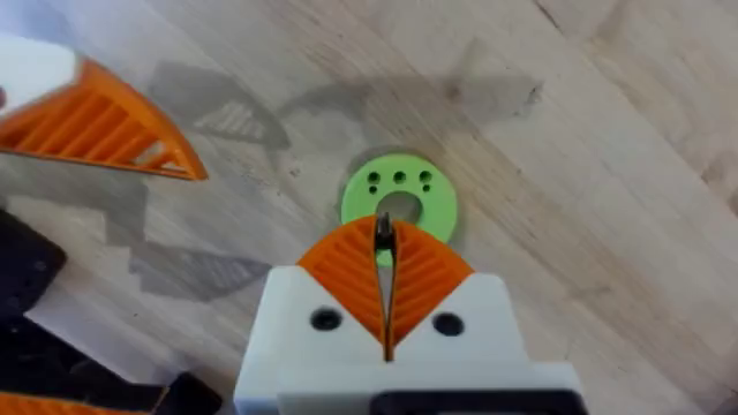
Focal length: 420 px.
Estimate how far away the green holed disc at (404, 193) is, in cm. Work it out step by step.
True span ≈ 8.5 cm
Edge pixels: (347, 183), (456, 203)
Span in pixels = √((456 − 347)² + (203 − 183)²) = 111 px
Depth = focal length × true span ÷ span in pixels = 420 × 8.5 ÷ 111 = 32.2 cm
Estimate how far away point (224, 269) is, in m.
0.35
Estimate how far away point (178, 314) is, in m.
0.36
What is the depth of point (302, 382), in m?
0.10
